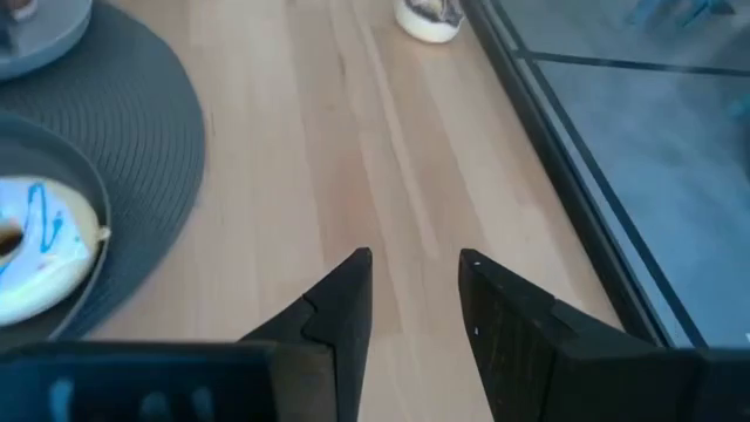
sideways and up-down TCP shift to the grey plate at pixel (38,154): left: 229 millimeters, then up: 5 millimeters
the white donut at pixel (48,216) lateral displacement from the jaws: left: 187 millimeters
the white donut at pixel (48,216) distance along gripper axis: 91 millimeters
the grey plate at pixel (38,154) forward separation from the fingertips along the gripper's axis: 143 millimeters
